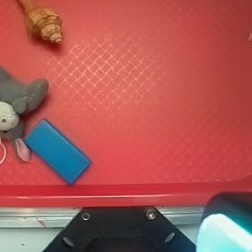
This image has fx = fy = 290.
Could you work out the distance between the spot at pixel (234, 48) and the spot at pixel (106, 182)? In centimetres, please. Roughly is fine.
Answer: 19 cm
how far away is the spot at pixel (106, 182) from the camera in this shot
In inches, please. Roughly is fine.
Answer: 12 in
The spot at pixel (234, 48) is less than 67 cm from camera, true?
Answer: Yes
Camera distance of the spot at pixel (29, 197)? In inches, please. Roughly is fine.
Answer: 11 in
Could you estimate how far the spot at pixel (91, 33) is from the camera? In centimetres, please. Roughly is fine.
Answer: 30 cm
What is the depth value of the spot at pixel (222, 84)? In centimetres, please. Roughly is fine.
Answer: 31 cm
